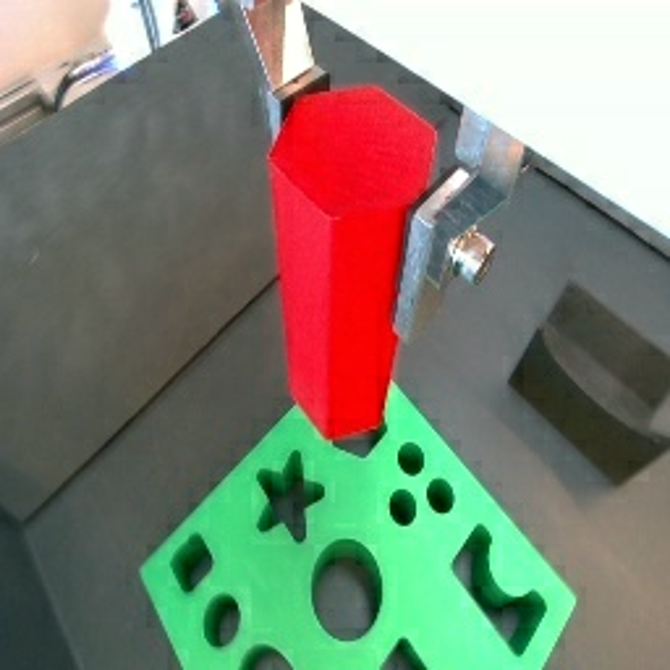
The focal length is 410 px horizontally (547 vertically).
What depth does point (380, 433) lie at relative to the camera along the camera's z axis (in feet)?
1.301

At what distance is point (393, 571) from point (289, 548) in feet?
0.264

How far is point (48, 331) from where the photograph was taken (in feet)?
1.204

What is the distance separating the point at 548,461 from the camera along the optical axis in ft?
1.281

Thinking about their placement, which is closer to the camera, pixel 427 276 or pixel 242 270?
pixel 427 276

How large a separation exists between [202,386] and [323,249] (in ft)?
1.119

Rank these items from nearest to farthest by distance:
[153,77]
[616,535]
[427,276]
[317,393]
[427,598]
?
1. [427,276]
2. [317,393]
3. [427,598]
4. [616,535]
5. [153,77]

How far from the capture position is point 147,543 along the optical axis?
36.5 cm

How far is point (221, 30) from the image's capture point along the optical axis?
17.33 inches

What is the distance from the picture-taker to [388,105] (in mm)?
134

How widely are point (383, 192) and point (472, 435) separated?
331 millimetres

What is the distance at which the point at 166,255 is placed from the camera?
0.417 metres

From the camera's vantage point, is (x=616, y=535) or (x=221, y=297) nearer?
(x=616, y=535)

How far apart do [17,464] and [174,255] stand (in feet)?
0.655

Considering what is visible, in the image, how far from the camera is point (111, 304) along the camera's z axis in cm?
39.3

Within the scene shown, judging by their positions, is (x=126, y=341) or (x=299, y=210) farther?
(x=126, y=341)

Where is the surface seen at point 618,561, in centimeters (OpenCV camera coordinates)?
(25.4, 14.6, 35.3)

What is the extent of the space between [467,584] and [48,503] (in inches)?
15.04

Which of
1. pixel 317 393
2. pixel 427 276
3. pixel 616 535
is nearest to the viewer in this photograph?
pixel 427 276

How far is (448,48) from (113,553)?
0.400m

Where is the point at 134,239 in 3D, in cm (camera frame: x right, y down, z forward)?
(-19.0, -7.3, 40.2)

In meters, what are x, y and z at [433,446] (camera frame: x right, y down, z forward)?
(0.090, 0.069, 0.347)

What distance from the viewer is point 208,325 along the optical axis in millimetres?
447
